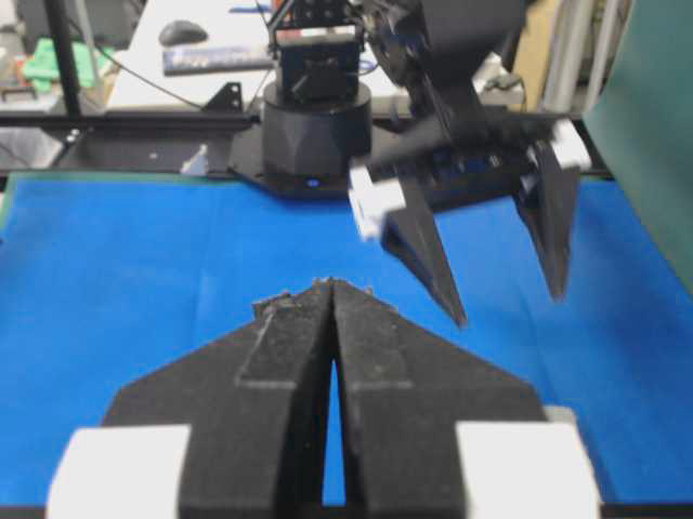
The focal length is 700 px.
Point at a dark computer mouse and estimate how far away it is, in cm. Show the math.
Pixel: (182, 30)
Edges: (159, 35), (204, 29)
Span in the image = sqrt((204 - 159)**2 + (35 - 29)**2) = 45 px
True span ~ 8.6 cm
Depth = focal length * true span / span in the image = 700 * 8.6 / 45 = 133.8 cm
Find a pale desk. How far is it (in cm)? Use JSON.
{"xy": [240, 29], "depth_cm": 140.2}
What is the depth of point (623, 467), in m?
0.475
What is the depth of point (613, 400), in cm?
52.7
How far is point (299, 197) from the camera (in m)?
0.751
